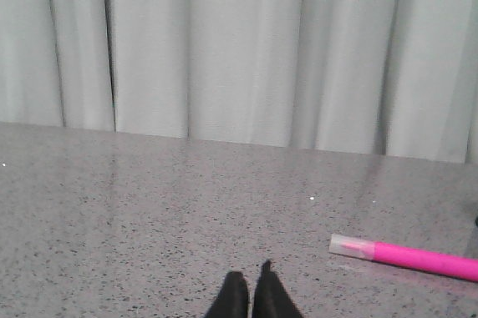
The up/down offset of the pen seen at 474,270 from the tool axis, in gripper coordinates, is 0.104 m down.
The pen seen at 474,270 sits 0.269 m from the gripper's fingertips.
